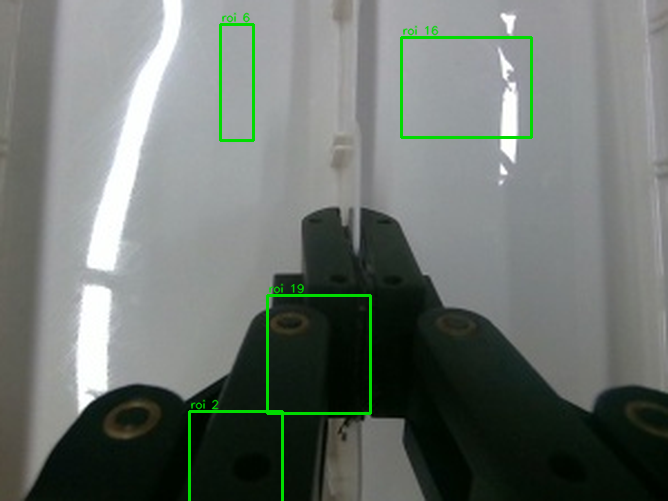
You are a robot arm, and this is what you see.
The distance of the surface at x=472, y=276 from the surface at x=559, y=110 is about 7 centimeters.
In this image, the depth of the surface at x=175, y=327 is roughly 17 centimeters.
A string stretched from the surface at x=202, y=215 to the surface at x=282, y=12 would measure 9 centimeters.
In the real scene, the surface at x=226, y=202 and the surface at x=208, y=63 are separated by 5 centimeters, point to point.
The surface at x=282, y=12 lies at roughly 19 centimeters from the camera.
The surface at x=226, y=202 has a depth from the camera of 18 centimeters.
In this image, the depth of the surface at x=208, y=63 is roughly 19 centimeters.
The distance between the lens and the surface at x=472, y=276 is 18 centimeters.
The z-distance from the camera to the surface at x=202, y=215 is 18 centimeters.
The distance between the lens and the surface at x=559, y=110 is 19 centimeters.
